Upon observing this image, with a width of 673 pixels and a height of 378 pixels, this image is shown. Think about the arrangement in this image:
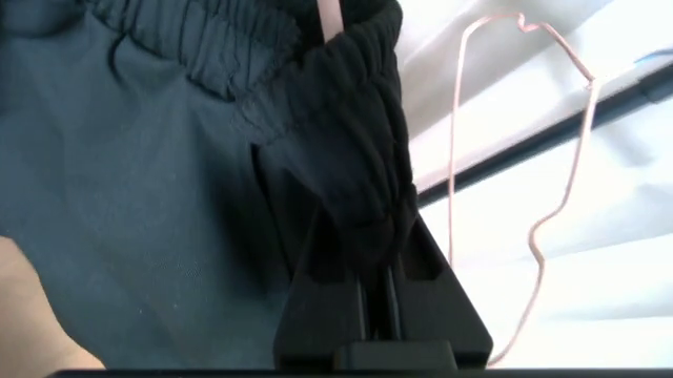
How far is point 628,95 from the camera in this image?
0.958ft
